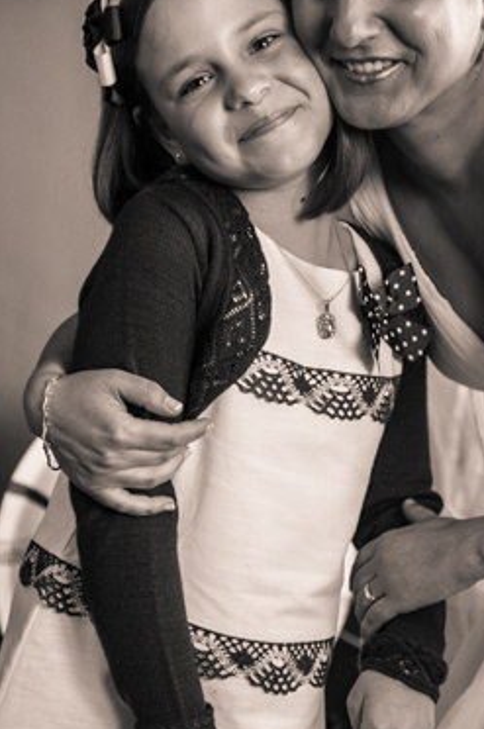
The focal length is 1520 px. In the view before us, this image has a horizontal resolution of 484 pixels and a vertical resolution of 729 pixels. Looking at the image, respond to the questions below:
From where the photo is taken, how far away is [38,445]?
223 centimetres

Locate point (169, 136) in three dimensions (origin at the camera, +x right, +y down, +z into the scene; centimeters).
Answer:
(-6, -19, 125)

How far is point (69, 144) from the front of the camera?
2.45 meters

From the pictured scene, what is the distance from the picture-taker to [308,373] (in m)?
1.22

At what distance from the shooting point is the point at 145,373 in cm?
115

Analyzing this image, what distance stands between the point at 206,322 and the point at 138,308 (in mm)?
69

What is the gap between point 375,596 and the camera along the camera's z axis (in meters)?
1.26

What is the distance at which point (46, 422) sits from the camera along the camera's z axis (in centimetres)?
121

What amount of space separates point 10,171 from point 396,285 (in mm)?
1287

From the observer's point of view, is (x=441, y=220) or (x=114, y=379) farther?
(x=441, y=220)

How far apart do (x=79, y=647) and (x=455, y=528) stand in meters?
0.32

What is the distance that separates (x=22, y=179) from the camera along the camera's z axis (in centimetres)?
245

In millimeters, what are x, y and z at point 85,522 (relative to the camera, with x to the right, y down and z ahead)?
(-117, 118, 1155)

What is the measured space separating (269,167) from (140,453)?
25 centimetres

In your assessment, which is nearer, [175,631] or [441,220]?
[175,631]

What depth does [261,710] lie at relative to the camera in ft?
3.99

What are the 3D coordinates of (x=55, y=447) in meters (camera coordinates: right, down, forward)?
(-0.14, 0.06, 1.17)

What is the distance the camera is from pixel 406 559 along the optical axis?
1.25 metres

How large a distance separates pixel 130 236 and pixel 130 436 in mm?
156

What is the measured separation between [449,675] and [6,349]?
1243 mm
